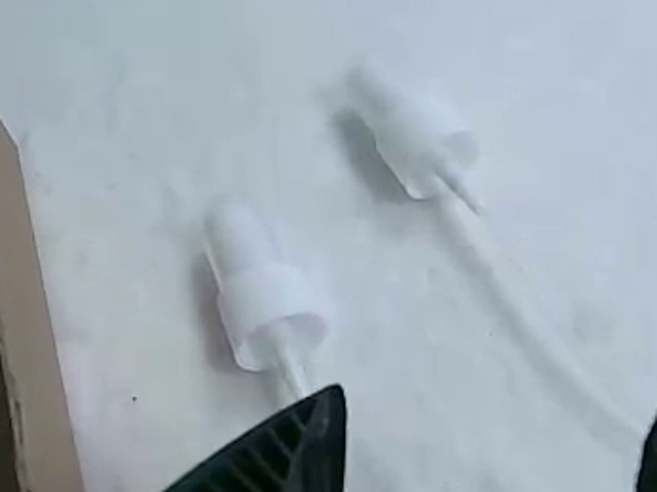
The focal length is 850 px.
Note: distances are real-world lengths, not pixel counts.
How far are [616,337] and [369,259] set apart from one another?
72mm

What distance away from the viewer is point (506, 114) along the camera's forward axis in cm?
26.9

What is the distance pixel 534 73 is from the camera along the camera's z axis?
0.279 metres

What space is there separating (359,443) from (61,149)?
132 mm

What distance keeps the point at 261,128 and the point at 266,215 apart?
34 mm

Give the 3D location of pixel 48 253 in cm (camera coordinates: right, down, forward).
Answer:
(-7.8, 0.3, 24.8)

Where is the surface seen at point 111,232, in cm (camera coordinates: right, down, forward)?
(-6.2, -0.3, 25.4)

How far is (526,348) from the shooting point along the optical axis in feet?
0.744

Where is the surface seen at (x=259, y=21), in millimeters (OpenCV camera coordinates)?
(-23, -74, 297)

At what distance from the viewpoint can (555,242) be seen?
241 millimetres

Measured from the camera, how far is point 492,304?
232 mm

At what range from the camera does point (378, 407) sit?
0.216 metres

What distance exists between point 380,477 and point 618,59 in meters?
0.161

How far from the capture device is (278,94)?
27.9 centimetres

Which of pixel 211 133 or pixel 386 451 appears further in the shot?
pixel 211 133

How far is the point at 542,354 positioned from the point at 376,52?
0.391ft

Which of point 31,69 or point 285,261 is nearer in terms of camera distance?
point 285,261

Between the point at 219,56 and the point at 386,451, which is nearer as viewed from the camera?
the point at 386,451

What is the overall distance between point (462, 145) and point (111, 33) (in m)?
0.127

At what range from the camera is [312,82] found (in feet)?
0.925

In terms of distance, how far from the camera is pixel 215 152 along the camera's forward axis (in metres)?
0.267
